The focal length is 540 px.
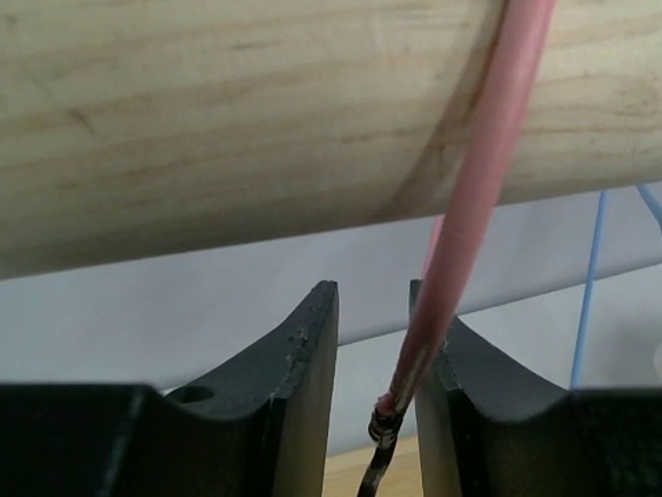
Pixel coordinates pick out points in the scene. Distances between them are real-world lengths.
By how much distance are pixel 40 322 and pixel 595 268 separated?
0.661 meters

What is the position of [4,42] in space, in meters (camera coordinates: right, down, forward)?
(-0.022, -0.014, 0.037)

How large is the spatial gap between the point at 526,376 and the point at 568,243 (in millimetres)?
643

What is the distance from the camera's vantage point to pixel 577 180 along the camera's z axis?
0.053 metres

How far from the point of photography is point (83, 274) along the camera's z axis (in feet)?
1.570

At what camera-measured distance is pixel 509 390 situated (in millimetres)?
75

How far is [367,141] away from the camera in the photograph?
0.142 feet

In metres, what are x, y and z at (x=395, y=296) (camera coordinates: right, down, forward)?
(0.076, 0.054, 0.636)

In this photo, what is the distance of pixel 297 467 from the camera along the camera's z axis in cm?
8.1

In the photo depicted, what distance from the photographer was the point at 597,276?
750 millimetres

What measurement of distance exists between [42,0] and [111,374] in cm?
62.0

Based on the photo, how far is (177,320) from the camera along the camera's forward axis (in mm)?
561

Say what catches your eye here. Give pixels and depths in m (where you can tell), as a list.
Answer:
- wooden rod (208, 102): 0.039 m
- pink hanger (484, 171)

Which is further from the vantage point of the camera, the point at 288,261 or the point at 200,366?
the point at 200,366

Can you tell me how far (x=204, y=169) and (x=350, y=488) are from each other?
57.2cm

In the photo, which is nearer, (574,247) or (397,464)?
(397,464)

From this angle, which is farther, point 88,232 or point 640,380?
point 640,380

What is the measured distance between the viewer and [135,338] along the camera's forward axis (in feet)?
1.849
